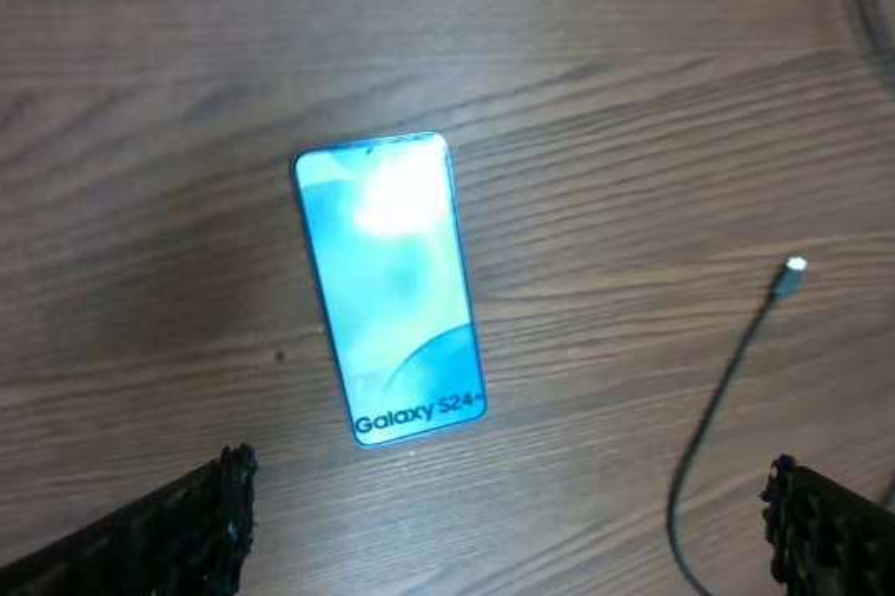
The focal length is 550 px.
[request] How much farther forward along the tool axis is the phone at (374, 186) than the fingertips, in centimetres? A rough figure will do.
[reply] 20 cm
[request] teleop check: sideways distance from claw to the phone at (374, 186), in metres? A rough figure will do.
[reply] 0.07 m left
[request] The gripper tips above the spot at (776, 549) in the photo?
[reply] yes
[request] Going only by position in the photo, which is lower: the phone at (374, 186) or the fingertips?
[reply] the fingertips
